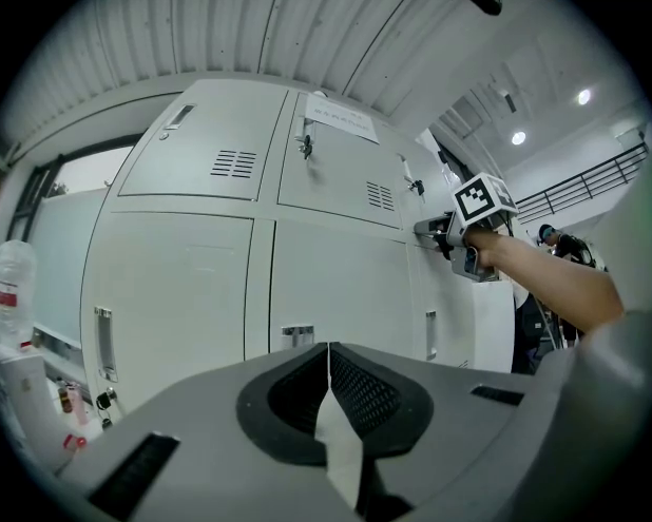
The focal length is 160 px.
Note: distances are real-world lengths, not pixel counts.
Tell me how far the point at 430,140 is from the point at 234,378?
3.076m

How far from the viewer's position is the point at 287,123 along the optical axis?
0.942 feet

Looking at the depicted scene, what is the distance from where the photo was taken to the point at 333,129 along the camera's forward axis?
334 mm

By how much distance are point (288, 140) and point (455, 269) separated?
1.324ft

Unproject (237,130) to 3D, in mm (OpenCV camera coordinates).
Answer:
(-173, -259, 241)

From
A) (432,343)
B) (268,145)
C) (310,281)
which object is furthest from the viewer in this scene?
(432,343)

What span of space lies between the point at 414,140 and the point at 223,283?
30.11 inches

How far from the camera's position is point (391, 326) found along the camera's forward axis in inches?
10.14

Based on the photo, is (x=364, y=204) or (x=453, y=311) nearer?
(x=364, y=204)

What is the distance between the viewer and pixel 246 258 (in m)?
0.201

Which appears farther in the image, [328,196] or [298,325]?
[328,196]

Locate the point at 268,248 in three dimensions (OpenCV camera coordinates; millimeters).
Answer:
(-80, -18, 215)

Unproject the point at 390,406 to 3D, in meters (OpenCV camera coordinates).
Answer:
(0.028, 0.062, 0.051)

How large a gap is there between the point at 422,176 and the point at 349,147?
27.1 centimetres

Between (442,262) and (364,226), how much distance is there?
0.825 feet

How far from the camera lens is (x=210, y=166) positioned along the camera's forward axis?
20.8 cm

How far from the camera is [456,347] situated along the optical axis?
318mm

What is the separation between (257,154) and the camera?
0.799 feet

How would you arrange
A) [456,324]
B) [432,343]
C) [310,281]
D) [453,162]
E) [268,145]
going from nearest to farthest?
[310,281] → [268,145] → [432,343] → [456,324] → [453,162]

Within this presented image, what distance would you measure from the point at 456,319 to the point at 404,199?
34.1 centimetres

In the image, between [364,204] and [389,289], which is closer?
[389,289]

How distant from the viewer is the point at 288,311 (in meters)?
0.204

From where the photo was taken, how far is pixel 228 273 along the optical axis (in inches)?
7.40
